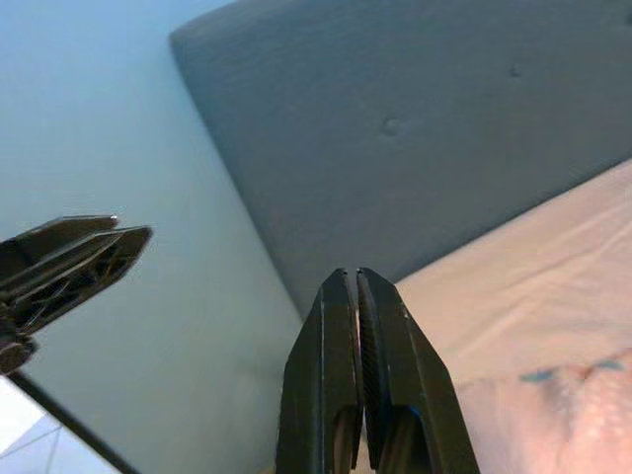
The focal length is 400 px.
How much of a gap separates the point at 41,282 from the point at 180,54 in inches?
14.39

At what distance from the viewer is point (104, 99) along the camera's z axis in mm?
483

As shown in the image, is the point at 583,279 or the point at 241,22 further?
the point at 583,279

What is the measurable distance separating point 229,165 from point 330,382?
46.1cm

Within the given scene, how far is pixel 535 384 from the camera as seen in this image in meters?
0.364

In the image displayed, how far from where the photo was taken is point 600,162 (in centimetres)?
69.4

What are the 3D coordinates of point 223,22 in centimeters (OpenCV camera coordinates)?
(-10.1, -22.9, 42.7)

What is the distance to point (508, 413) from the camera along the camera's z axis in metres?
0.360

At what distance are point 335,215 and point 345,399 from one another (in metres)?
0.492

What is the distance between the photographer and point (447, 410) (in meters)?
0.068

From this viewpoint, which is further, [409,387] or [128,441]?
[128,441]

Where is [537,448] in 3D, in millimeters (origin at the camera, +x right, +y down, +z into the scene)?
(184, 180, 330)

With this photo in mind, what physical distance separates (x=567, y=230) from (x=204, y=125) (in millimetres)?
611

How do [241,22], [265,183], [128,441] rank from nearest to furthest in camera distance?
[241,22]
[265,183]
[128,441]

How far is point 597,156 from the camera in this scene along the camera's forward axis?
688 mm

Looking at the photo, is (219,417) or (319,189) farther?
(219,417)

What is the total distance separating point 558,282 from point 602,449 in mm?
323

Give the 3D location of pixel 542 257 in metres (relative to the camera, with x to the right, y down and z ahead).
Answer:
(0.363, 0.038, 0.637)

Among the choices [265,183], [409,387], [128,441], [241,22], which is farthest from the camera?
[128,441]

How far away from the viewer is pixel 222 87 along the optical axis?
17.61 inches

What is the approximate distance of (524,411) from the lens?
1.156 feet

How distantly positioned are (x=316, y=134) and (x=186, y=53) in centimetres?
17.4

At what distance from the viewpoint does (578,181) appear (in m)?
0.693
